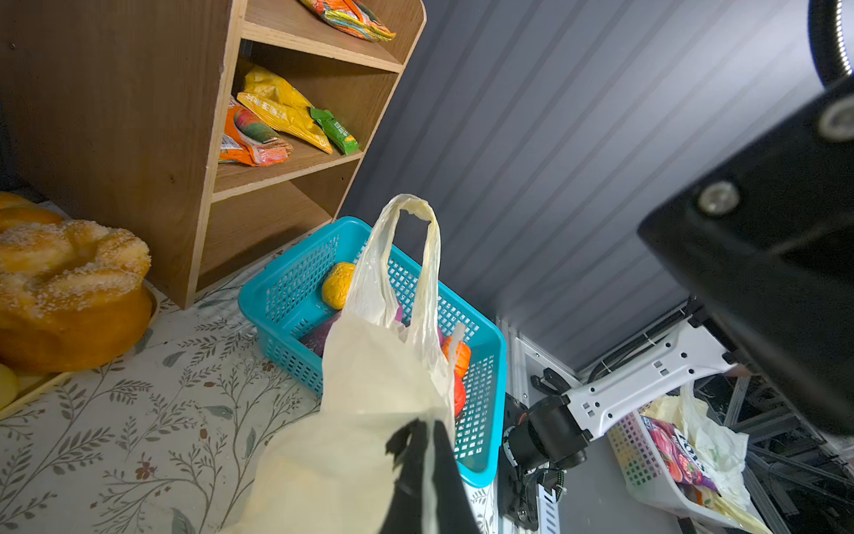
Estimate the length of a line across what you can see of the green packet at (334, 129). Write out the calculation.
Physical size ≈ 9.2 cm
Endpoints: (315, 108), (354, 151)
Apparent size = √((354 - 315)² + (151 - 108)²) = 58 px
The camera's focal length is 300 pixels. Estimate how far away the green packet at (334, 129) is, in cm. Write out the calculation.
Depth = focal length · physical size / apparent size = 300 · 9.2 / 58 = 47.6 cm
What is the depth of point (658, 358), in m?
0.383
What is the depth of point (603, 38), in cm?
47.6
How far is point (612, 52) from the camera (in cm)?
48.1
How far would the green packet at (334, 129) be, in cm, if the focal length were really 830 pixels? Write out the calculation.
Depth = focal length · physical size / apparent size = 830 · 9.2 / 58 = 131.7 cm
